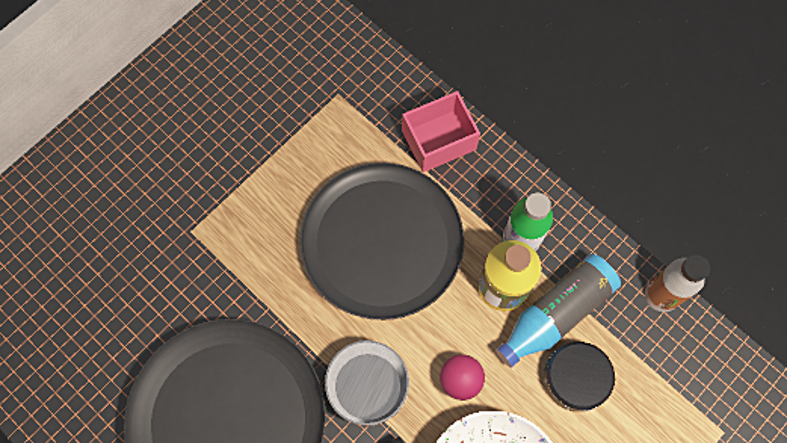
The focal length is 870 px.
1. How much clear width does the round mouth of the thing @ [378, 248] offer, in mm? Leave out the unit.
214
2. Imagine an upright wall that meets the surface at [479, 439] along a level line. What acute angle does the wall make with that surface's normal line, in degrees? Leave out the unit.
48
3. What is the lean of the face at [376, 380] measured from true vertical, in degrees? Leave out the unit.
90
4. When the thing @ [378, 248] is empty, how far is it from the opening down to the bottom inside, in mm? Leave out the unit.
14
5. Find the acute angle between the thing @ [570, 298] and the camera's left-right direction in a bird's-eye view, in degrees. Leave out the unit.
40
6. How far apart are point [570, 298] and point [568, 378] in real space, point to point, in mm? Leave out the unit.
99
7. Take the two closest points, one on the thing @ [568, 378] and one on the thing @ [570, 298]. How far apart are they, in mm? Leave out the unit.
7
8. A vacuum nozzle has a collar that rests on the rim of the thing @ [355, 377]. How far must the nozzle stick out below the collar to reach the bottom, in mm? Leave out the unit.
40
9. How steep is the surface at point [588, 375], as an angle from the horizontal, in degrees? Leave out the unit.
0
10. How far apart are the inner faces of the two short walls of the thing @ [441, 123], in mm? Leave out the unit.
75
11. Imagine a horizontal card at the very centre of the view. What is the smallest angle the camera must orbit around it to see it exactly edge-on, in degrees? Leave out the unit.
72
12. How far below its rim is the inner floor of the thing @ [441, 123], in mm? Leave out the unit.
52
